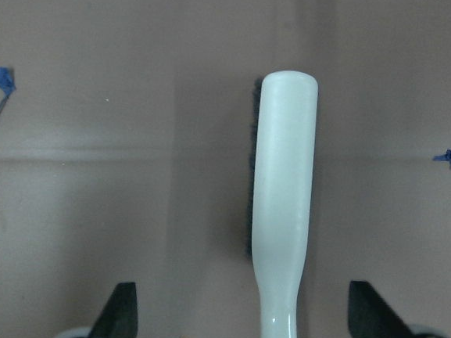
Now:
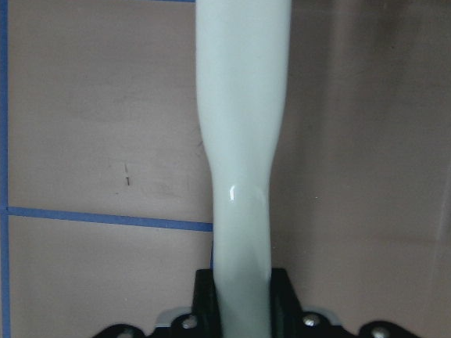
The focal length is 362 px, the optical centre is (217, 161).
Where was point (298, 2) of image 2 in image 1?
out of view
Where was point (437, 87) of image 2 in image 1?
out of view
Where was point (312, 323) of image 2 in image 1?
on the gripper
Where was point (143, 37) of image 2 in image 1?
out of view
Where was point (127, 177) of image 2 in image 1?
out of view
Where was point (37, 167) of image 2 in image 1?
out of view
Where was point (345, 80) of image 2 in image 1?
out of view
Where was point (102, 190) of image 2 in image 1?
out of view
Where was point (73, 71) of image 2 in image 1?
out of view
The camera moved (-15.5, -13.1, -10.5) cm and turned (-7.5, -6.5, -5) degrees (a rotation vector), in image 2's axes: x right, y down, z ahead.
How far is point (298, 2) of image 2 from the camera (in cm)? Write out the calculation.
In image 1: out of view, so can't triangulate
Depth by eye ≈ 36.4 cm
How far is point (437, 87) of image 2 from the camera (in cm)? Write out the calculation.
In image 1: out of view, so can't triangulate
Depth by eye ≈ 36.9 cm
